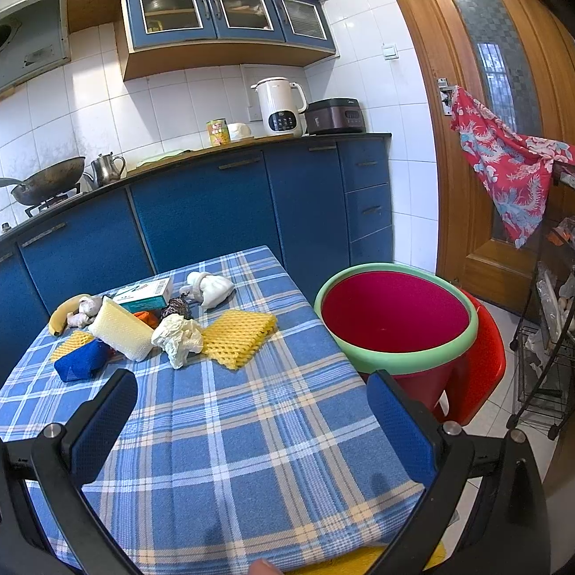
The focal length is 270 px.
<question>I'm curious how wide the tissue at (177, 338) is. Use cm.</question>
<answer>5.1 centimeters</answer>
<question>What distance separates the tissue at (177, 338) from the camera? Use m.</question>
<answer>0.290 meters</answer>
